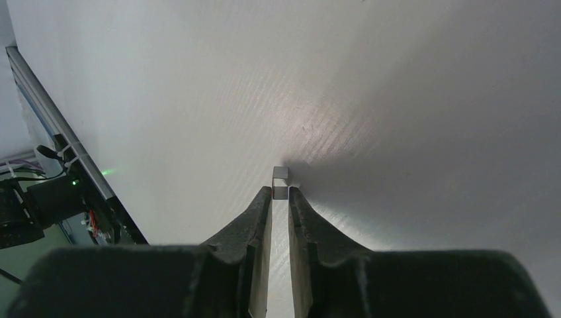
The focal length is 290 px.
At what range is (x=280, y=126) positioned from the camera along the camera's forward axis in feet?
0.47

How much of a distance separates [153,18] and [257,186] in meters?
0.13

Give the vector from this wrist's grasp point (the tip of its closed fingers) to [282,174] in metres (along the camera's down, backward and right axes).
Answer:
(-0.009, 0.000, 0.001)

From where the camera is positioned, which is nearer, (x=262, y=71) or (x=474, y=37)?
(x=474, y=37)

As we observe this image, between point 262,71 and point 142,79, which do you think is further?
point 142,79

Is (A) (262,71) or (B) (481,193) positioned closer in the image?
(B) (481,193)

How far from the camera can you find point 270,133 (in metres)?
0.15

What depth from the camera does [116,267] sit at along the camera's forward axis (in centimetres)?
3.2

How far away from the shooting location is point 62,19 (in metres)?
0.29

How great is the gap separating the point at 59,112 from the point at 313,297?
0.54 meters

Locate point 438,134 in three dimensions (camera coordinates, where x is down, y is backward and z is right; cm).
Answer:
(-0.9, -9.7, 5.3)

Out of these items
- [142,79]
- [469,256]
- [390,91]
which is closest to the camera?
[469,256]

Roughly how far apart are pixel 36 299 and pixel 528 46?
112 millimetres

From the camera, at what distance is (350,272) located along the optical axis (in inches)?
1.42

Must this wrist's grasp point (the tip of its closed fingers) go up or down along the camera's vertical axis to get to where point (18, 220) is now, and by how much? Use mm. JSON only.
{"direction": "down", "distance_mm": 60}

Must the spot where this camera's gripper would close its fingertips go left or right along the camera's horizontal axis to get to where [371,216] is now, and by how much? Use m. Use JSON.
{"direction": "right", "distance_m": 0.041}

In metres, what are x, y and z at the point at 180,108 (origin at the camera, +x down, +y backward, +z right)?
(-0.035, -0.198, -0.071)

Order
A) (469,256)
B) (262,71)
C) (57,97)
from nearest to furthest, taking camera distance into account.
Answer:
(469,256) < (262,71) < (57,97)

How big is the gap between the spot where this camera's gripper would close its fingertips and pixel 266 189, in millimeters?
15

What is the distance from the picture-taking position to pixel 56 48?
1.082 feet

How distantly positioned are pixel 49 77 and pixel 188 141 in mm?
335

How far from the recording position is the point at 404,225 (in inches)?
4.57

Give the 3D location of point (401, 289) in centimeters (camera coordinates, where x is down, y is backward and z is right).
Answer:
(1.4, -3.1, 1.3)

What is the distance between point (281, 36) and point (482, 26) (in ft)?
0.24

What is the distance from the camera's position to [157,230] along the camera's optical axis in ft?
1.02

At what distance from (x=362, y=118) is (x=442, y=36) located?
0.04 metres

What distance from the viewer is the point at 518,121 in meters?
0.08
